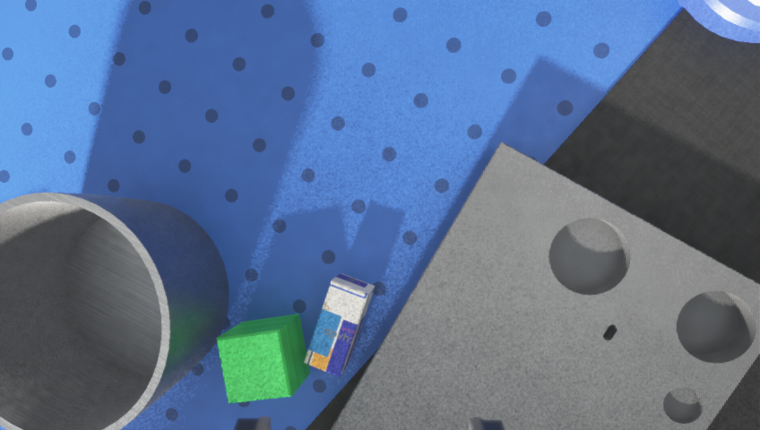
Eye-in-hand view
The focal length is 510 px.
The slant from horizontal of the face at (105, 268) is 0 deg.
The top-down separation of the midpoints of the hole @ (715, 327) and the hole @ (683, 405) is 4.3 centimeters.
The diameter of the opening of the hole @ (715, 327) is 3.6 centimeters.
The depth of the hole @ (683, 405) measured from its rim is 0.5 centimeters.
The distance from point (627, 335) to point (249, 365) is 19.9 centimeters.
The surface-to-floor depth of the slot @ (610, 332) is 0.7 centimeters.
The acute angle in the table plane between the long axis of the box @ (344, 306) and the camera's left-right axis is 71 deg.
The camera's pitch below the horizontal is 81 deg.
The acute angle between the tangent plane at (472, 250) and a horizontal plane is 0 deg.
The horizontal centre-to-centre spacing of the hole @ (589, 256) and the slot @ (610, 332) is 4.0 centimeters.
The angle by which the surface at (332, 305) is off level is 0 deg.
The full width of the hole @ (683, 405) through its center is 1.9 centimeters.
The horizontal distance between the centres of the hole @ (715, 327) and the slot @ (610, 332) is 5.0 centimeters.
